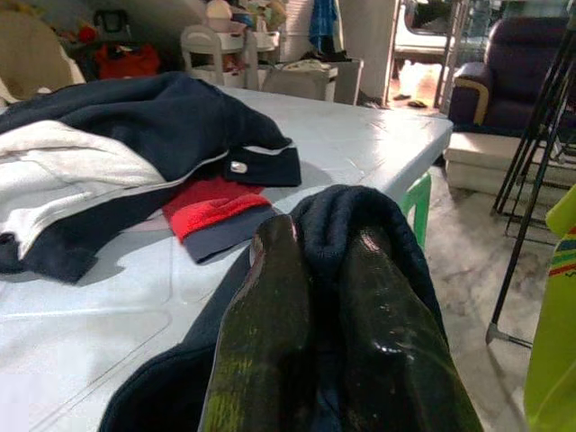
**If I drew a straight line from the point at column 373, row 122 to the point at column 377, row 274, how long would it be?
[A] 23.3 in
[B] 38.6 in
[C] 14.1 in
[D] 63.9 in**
[A] 23.3 in

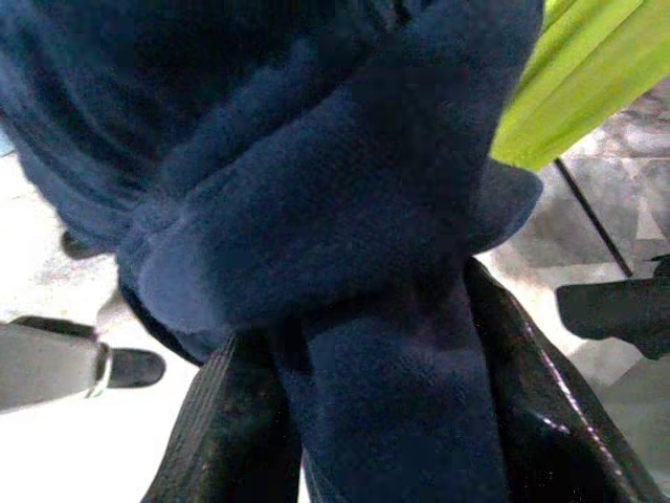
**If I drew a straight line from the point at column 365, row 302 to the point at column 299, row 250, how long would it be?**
0.5 in

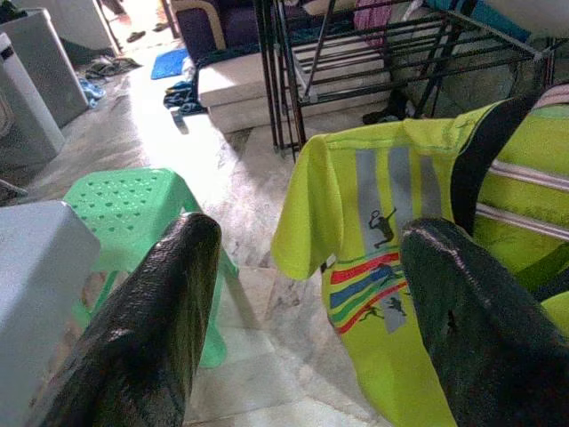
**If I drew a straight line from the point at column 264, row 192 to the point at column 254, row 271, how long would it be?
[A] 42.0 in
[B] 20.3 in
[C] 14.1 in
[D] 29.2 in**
[C] 14.1 in

